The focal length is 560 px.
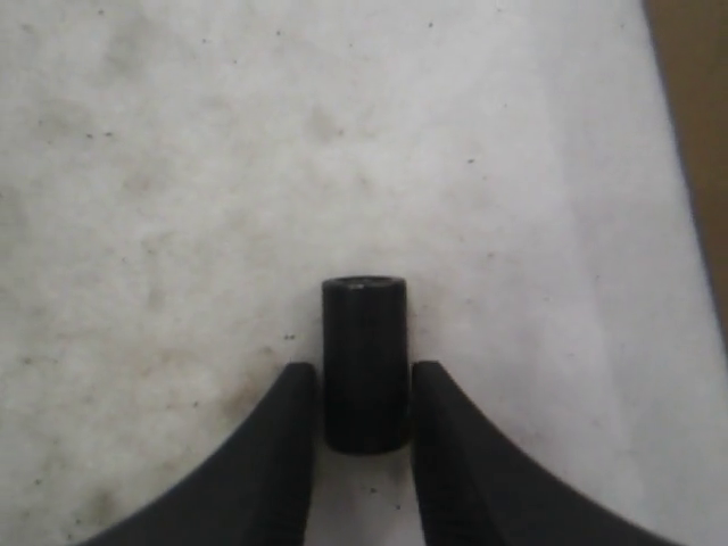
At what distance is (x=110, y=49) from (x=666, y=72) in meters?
0.121

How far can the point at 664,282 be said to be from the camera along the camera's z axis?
0.133 m

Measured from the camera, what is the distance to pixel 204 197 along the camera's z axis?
0.393ft

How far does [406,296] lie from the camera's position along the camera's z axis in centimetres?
12.6

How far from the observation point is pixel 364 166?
4.88 inches

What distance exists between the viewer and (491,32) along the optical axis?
127 millimetres

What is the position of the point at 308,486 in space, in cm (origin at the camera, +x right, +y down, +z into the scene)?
(-1.0, 4.5, 10.4)

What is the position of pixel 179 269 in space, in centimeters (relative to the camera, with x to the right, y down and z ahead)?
(-4.0, 0.5, 11.9)

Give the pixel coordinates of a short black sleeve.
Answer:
(364, 354)

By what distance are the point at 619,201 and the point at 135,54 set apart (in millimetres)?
112

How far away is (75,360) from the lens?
4.61 inches

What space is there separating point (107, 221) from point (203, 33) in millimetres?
44

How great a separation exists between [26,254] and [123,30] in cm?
5.1

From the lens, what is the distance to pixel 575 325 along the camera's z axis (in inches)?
5.14

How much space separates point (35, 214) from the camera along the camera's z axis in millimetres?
116
